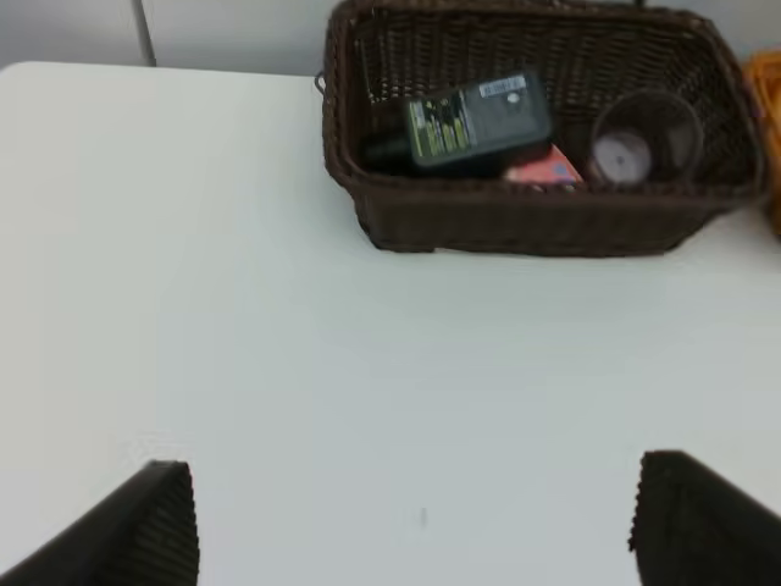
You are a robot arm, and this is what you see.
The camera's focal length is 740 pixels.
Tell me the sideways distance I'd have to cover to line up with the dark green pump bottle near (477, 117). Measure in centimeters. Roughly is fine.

Right: 6 cm.

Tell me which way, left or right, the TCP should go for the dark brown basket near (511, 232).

Right.

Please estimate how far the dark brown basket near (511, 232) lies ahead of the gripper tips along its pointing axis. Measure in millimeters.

391 mm.

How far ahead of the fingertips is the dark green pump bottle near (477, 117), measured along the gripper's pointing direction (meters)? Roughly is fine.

0.44 m.

